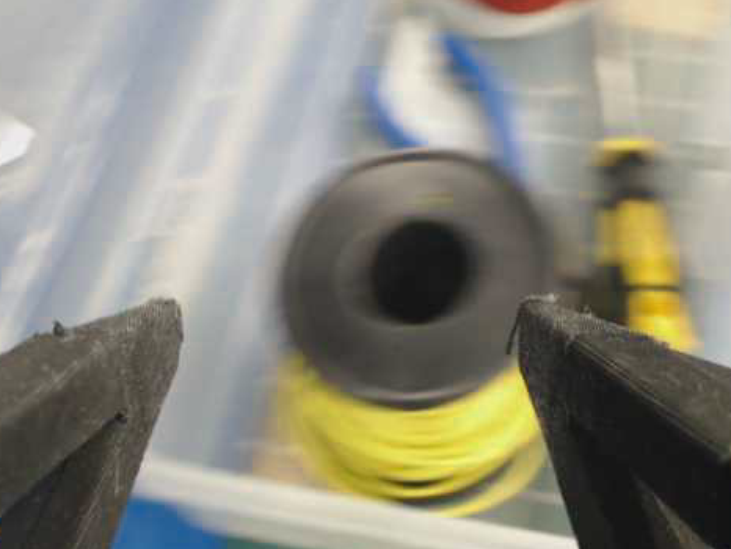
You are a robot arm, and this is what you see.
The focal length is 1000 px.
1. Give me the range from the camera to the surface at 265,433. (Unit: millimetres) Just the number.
340
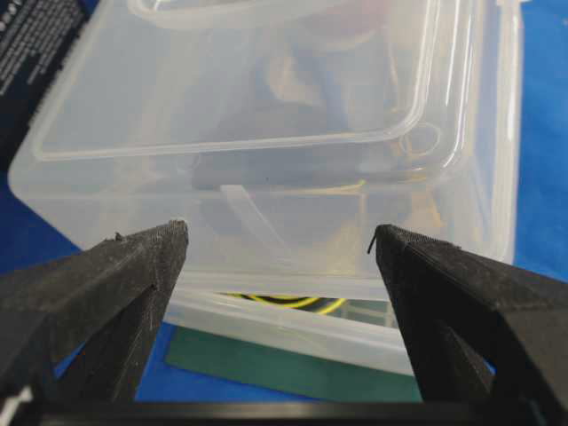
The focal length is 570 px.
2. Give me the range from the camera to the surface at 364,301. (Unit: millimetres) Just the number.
317
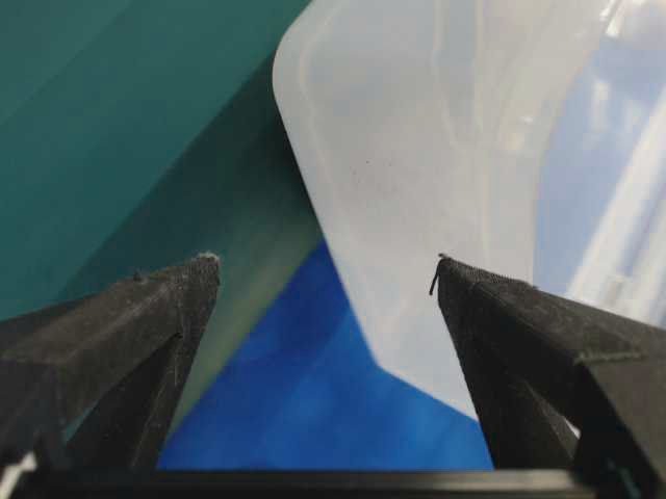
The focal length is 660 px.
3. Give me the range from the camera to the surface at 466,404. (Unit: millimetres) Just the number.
329
